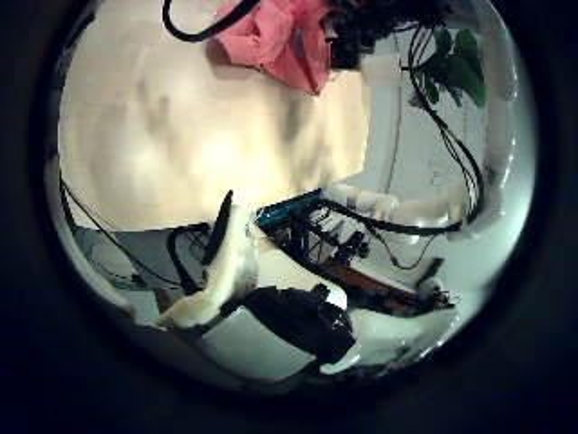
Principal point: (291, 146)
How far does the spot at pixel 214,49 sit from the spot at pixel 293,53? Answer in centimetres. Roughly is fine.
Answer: 17 centimetres
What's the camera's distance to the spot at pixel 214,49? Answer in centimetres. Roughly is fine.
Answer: 19 centimetres
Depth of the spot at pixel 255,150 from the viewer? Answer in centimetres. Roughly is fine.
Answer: 29 centimetres
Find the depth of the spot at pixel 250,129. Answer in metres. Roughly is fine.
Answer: 0.28 metres
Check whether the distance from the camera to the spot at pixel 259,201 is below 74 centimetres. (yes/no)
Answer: yes
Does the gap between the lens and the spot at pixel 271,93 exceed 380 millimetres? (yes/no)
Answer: no
